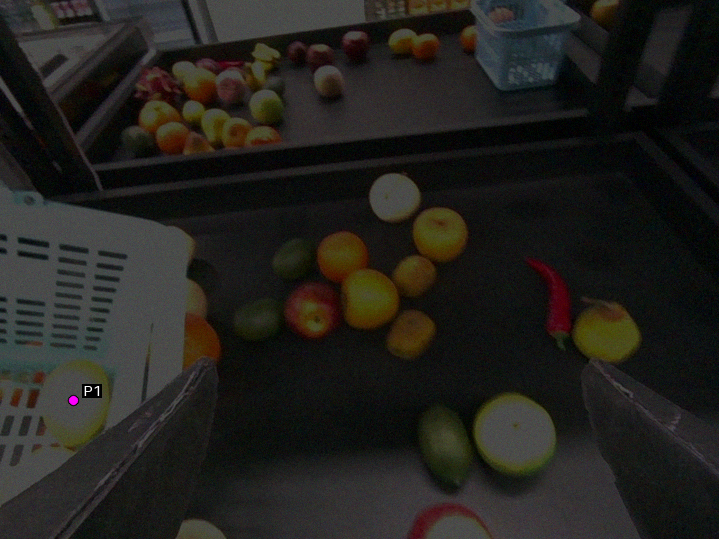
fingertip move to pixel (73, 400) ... Left by 280 mm, down by 243 mm and forward by 227 mm
